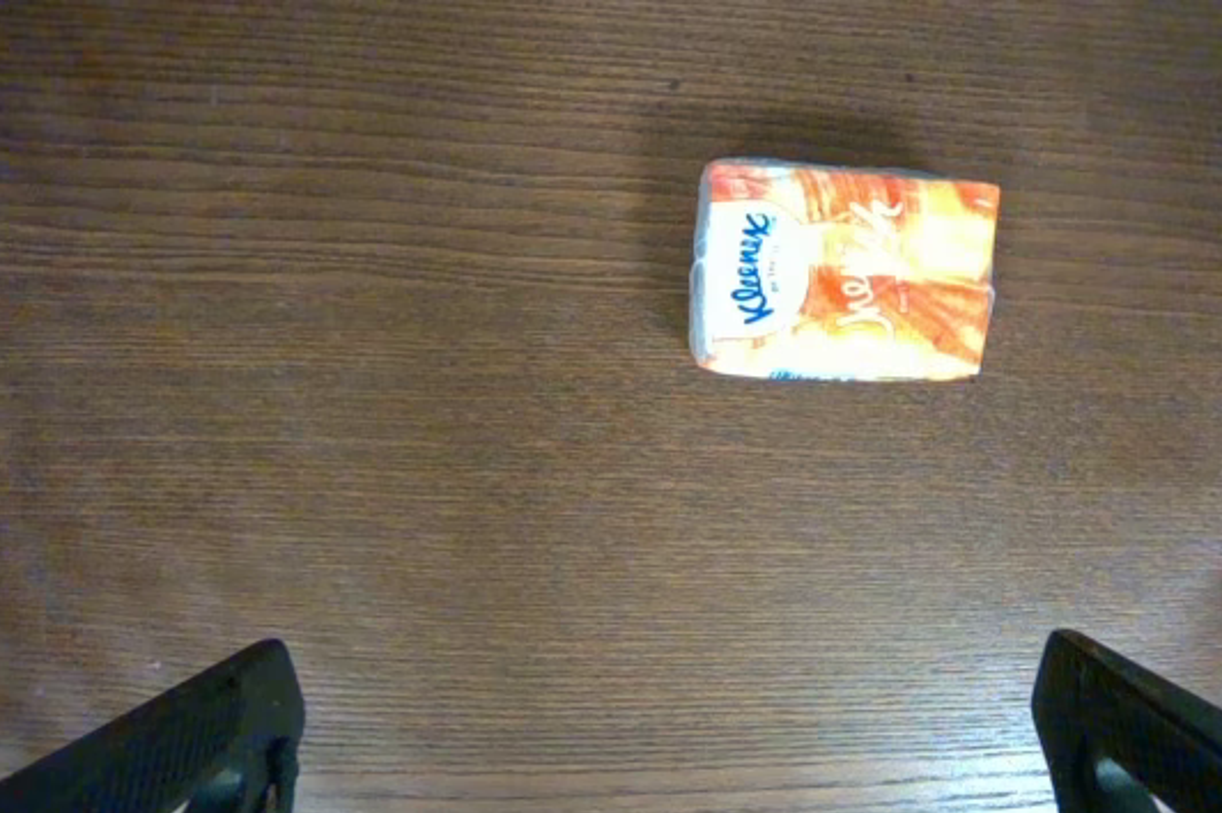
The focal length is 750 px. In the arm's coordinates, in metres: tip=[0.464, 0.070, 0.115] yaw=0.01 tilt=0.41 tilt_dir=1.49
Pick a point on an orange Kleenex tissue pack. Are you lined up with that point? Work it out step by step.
Orange Kleenex tissue pack: pixel (841, 274)
Where the gripper would land: (652, 509)
Gap right in the picture: about 0.047 m
Gap up in the picture: about 0.065 m
Picture right, in the arm's axes = (cos(yaw), sin(yaw)) = (cos(0.01), sin(0.01)) = (1.000, 0.010)
Picture up, in the arm's axes = (-sin(yaw), cos(yaw)) = (-0.010, 1.000)
Move = gap right * picture right + gap up * picture up = 0.047 * (1.000, 0.010) + 0.065 * (-0.010, 1.000) = (0.046, 0.065) m
New position = tip + move = (0.464, 0.070) + (0.046, 0.065) = (0.510, 0.135) m
Length of the move = sqrt(0.046^2 + 0.065^2) = 0.080 m
Lined up (within 0.02 m)? 0.080 >= 0.02, so no
